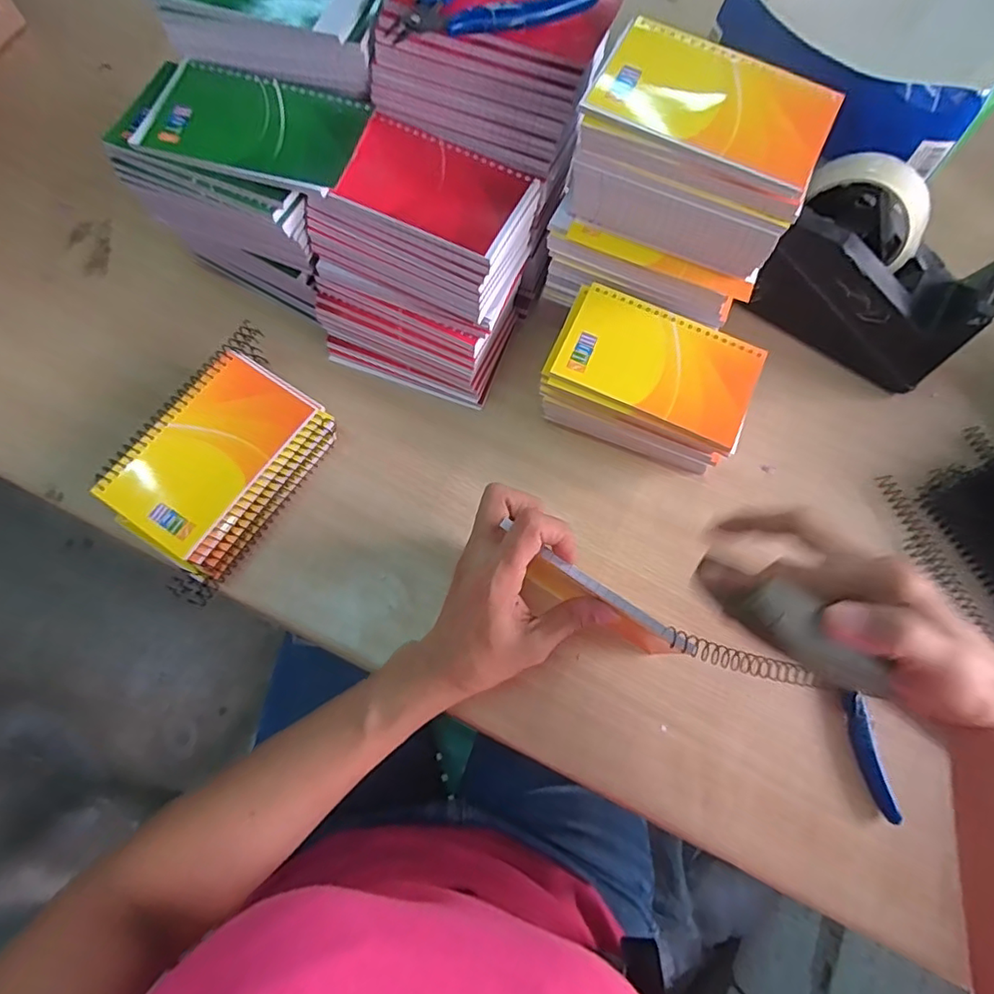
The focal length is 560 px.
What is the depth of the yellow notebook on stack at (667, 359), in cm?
37.8
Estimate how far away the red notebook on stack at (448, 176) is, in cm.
35.4
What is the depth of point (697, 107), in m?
0.310
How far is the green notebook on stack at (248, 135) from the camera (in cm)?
35.5
